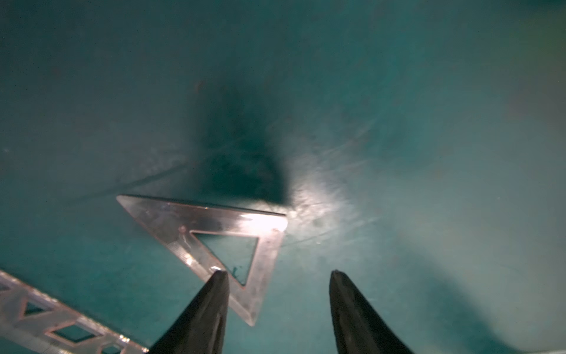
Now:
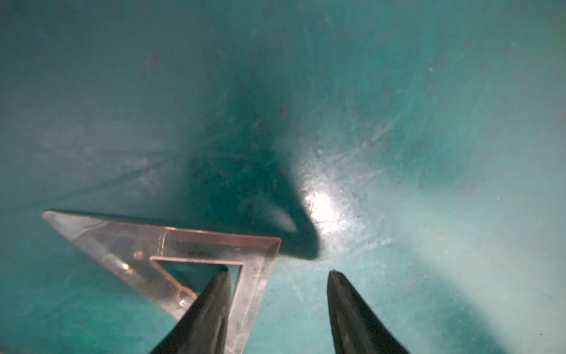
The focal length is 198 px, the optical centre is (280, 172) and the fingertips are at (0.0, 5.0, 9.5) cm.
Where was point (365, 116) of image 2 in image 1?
[349, 120]
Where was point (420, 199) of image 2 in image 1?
[395, 183]
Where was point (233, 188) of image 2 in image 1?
[252, 176]
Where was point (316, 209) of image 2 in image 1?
[314, 192]
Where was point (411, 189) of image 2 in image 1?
[387, 176]
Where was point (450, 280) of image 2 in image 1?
[426, 253]
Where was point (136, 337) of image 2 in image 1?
[174, 300]
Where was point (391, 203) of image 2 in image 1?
[373, 187]
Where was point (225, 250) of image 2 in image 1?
[246, 225]
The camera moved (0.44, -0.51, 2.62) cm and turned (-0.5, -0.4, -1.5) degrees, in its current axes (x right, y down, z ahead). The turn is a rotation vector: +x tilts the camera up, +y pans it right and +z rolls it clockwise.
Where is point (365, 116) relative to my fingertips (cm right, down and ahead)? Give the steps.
In image 1: (349, 120)
Lens distortion: small
Corrected for the turn = (349, 120) rotated by (0.5, 0.4, 1.5) degrees = (352, 120)
Parallax in x = 352 - 365 = -13 px
Pixels from centre = 352 - 280 = 72 px
Depth = (focal length * move right - pixels from centre * move ahead) / parallax = (198 * 0.44 - 72 * 2.62) / (-13) = (87.12 - 188.64) / (-13) = -101.52 / (-13) = 7.8 cm
Right of the camera = (x - centre x) * depth / focal length = (365 - 280) * 7.8 / 198 = 3.3 cm
Down from the camera = (y - centre y) * depth / focal length = (116 - 172) * 7.8 / 198 = -2.2 cm
From the fingertips = (right, down, depth) - fingertips = (3.3, -2.2, 7.8) - (0.0, 5.0, 9.5) = (3.3, -7.2, -1.7) cm
Between the fingers? no
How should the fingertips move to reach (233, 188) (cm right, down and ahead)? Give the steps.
In image 1: (252, 176)
Lens distortion: small
Corrected for the turn = (252, 176) rotated by (0.5, 0.4, 1.5) degrees = (253, 174)
Parallax in x = 253 - 233 = 20 px
Pixels from centre = 253 - 280 = -27 px
Depth = (focal length * move right - pixels from centre * move ahead) / parallax = (198 * 0.44 - (-27) * 2.62) / 20 = (87.12 - (-70.74)) / 20 = 157.86 / 20 = 7.9 cm
Right of the camera = (x - centre x) * depth / focal length = (233 - 280) * 7.9 / 198 = -1.9 cm
Down from the camera = (y - centre y) * depth / focal length = (188 - 172) * 7.9 / 198 = 0.6 cm
From the fingertips = (right, down, depth) - fingertips = (-1.9, 0.6, 7.9) - (0.0, 5.0, 9.5) = (-1.9, -4.4, -1.6) cm
Between the fingers? no
